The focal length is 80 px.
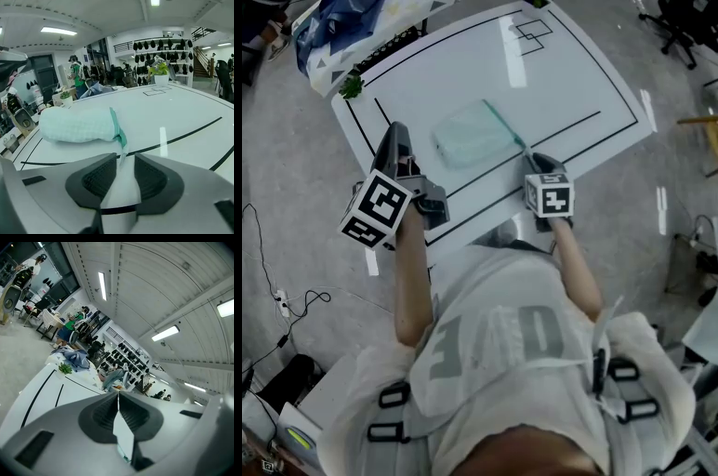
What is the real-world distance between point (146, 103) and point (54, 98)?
116.73 inches

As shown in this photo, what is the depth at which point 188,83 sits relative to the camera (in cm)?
232.1

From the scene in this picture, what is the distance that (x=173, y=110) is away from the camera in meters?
0.211

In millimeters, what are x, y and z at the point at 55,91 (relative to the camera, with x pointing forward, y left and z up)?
(2273, 1940, 771)

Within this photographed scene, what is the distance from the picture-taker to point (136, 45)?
83.00 inches

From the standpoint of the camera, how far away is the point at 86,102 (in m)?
0.442

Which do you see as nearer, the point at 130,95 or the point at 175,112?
the point at 175,112

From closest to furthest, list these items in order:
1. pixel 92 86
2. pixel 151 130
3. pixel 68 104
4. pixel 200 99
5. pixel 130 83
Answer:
pixel 151 130, pixel 200 99, pixel 68 104, pixel 92 86, pixel 130 83

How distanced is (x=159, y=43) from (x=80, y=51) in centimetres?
411.0

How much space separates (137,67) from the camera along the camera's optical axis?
249.3 cm

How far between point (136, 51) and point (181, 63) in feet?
5.048

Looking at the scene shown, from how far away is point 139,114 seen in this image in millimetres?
235

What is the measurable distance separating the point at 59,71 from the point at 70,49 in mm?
1327

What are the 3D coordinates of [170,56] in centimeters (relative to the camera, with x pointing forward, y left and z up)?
(197.8, -168.3, 192.6)

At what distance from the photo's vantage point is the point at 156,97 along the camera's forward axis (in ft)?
1.025

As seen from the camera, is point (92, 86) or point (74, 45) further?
point (74, 45)

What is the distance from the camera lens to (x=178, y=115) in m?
0.185

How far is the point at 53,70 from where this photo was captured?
302.5 centimetres

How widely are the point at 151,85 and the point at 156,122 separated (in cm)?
38.6

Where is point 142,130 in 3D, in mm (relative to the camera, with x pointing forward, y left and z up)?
(179, -56, -30)

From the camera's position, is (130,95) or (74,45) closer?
(130,95)

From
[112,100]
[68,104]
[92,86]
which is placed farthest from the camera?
[92,86]

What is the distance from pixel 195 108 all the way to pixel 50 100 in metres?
3.239
